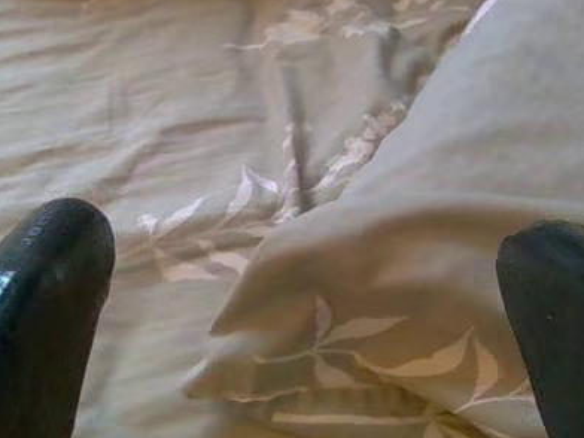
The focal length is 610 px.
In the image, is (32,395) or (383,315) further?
(383,315)

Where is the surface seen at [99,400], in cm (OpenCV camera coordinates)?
(-11.2, 10.5, 34.3)

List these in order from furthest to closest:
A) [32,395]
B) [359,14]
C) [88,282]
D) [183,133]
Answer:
1. [359,14]
2. [183,133]
3. [88,282]
4. [32,395]

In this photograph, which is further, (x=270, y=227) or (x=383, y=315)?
(x=270, y=227)

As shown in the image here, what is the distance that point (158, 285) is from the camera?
0.388 metres

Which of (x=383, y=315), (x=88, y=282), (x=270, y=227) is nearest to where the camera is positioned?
(x=88, y=282)

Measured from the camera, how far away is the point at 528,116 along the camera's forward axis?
1.049 feet

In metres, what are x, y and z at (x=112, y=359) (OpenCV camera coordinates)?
(-0.109, 0.085, 0.358)

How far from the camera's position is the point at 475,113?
0.328m

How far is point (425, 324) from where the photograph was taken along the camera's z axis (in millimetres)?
291

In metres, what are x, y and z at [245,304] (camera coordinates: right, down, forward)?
(-0.026, 0.046, 0.321)

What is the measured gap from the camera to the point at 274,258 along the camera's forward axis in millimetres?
305

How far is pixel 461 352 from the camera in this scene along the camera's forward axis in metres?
0.286

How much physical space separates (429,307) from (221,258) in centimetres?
15.9

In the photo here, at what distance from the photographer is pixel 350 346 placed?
32.5 centimetres

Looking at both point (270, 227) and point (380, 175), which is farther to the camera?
point (270, 227)

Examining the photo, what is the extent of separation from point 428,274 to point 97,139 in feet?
1.004

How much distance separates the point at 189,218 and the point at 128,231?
4.3 cm

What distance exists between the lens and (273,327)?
32.2 cm

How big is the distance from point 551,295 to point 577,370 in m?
0.011

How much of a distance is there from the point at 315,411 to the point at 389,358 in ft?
0.165

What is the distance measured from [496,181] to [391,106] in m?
0.196

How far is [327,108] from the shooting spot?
0.479m
